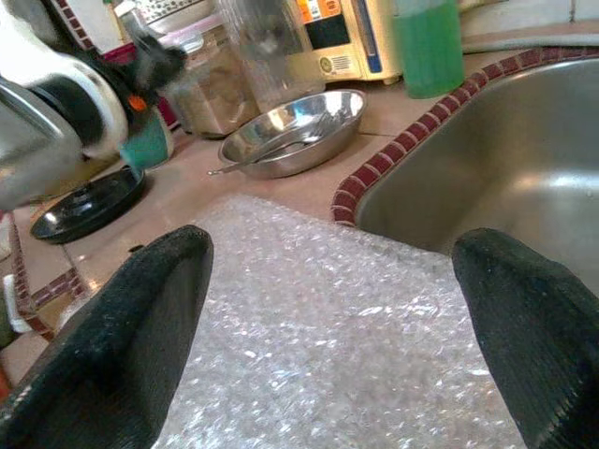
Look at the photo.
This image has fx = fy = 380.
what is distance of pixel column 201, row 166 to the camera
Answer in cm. 47.6
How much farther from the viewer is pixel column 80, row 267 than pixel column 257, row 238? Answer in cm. 11.0
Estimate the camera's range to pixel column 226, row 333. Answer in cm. 19.1
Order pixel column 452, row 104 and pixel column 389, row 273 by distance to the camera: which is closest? pixel column 389, row 273
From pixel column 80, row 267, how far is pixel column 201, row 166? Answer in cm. 18.4
